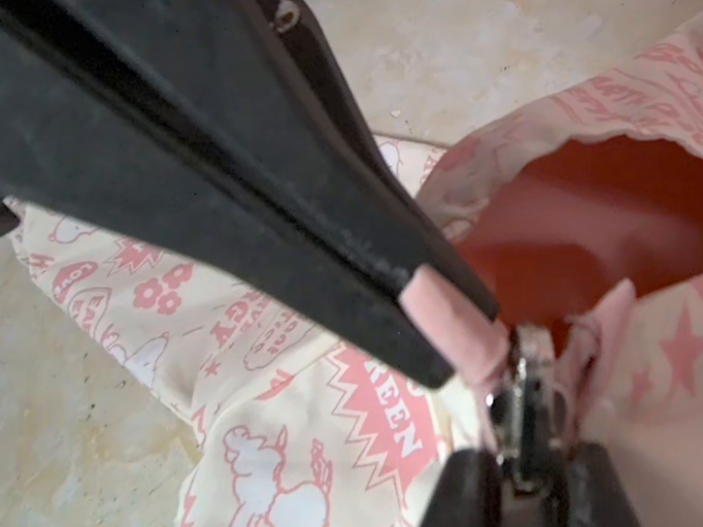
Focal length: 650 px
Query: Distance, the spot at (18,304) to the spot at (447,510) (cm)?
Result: 47.4 cm
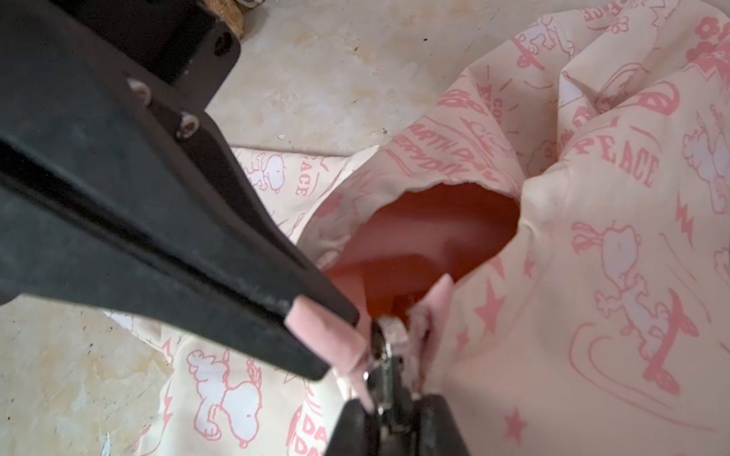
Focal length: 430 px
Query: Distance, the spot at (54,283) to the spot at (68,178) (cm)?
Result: 1.7 cm
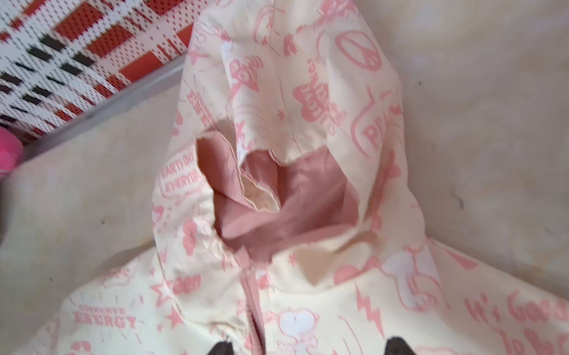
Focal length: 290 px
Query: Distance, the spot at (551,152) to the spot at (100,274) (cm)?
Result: 41.1 cm
